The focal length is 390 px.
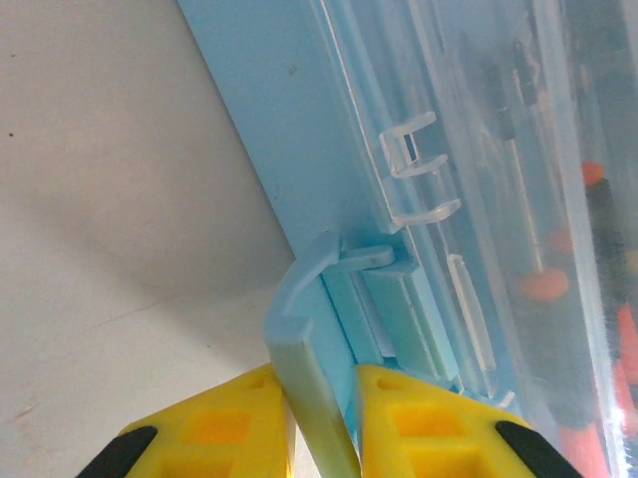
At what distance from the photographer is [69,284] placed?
0.360ft

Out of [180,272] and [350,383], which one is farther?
[180,272]

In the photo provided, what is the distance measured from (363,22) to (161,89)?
76 millimetres

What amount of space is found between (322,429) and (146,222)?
0.082m

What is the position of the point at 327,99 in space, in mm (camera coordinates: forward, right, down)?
(93, 2, -33)

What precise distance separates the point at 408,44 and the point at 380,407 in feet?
0.224

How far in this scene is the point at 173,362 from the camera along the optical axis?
0.127 meters

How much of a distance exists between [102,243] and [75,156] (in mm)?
26

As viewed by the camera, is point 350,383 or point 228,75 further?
point 228,75

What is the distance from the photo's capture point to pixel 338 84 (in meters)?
0.080

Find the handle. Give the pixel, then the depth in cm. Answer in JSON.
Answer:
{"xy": [304, 378], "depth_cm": 7.4}

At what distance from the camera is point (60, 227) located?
10.8 cm

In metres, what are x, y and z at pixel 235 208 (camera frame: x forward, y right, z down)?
(0.139, -0.030, -0.011)

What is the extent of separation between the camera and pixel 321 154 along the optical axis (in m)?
0.105

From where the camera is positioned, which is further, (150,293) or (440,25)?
(150,293)

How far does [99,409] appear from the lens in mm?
114

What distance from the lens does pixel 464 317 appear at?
9.2cm

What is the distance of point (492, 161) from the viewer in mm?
84

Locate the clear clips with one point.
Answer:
(415, 164)
